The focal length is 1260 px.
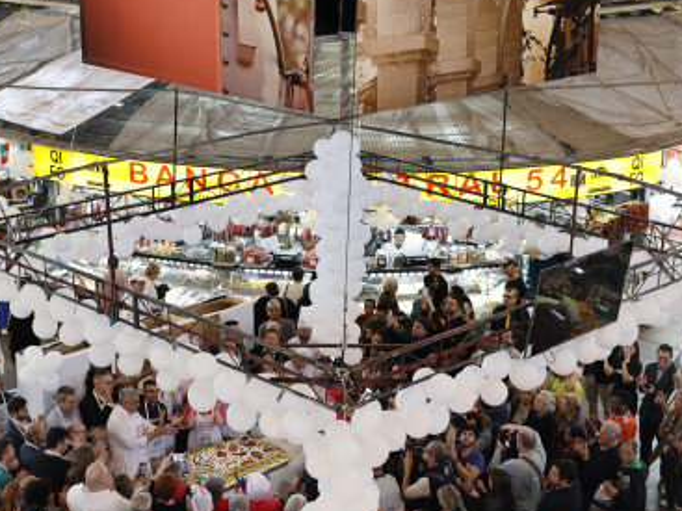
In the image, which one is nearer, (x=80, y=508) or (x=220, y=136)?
(x=80, y=508)

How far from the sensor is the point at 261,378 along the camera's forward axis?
699 centimetres

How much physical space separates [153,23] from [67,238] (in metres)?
2.10

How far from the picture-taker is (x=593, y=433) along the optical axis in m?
9.98

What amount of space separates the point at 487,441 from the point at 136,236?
11.2 feet

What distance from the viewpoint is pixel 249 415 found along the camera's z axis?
694 cm

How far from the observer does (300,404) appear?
679 cm

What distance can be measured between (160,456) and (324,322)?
1985 mm

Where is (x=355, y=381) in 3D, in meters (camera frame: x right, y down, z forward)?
(0.08, 0.69, 6.84)

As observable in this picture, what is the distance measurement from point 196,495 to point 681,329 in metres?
8.61

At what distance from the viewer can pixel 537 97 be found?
14.5m

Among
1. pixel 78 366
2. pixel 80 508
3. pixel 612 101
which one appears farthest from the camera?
pixel 612 101

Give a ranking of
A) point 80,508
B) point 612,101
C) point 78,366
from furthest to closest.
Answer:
point 612,101, point 78,366, point 80,508

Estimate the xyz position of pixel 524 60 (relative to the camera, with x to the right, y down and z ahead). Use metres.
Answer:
(1.42, -1.51, 9.72)

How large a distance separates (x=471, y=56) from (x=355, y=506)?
396cm

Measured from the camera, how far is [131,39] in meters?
9.72

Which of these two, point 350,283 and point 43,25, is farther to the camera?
point 43,25

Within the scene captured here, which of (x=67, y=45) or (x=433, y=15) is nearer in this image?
(x=433, y=15)

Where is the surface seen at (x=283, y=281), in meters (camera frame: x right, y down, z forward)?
(-0.66, 0.29, 14.27)

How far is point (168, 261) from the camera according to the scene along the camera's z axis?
1479cm

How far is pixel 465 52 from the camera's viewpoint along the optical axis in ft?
30.3

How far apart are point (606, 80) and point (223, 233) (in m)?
4.97

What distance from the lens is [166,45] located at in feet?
31.2
